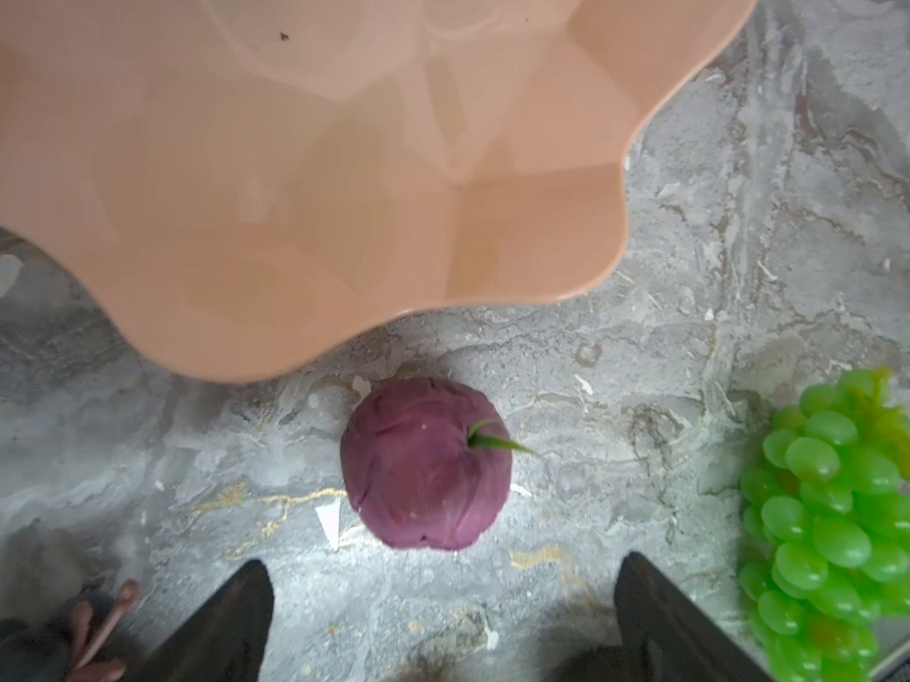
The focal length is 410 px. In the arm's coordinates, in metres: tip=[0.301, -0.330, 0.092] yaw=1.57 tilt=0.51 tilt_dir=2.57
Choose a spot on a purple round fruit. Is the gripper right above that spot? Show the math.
Purple round fruit: pixel (427, 464)
Spot straight below the gripper: (409, 524)
Error right in the image ≈ 0.005 m
Error up in the image ≈ 0.017 m
Image right, in the arm's axes = (cos(yaw), sin(yaw)) = (cos(1.57), sin(1.57)) = (0.001, 1.000)
Image up, in the arm's axes = (-sin(yaw), cos(yaw)) = (-1.000, 0.001)
Move = error right * image right + error up * image up = 0.005 * (0.001, 1.000) + 0.017 * (-1.000, 0.001) = (-0.017, 0.005) m
Target = tip + move = (0.301, -0.330) + (-0.017, 0.005) = (0.284, -0.325) m
Length of the move = sqrt((-0.017)^2 + 0.005^2) = 0.018 m
Lined up (within 0.02 m)? 0.018 < 0.02, so yes
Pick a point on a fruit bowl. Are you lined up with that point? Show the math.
Fruit bowl: pixel (221, 308)
Spot straight below the gripper: (409, 524)
Error right in the image ≈ -0.047 m
Error up in the image ≈ 0.059 m
Image right, in the arm's axes = (cos(yaw), sin(yaw)) = (cos(1.57), sin(1.57)) = (0.001, 1.000)
Image up, in the arm's axes = (-sin(yaw), cos(yaw)) = (-1.000, 0.001)
Move = error right * image right + error up * image up = -0.047 * (0.001, 1.000) + 0.059 * (-1.000, 0.001) = (-0.059, -0.047) m
Target = tip + move = (0.301, -0.330) + (-0.059, -0.047) = (0.242, -0.377) m
Length of the move = sqrt((-0.059)^2 + (-0.047)^2) = 0.075 m
Lined up (within 0.02 m)? 0.075 >= 0.02, so no
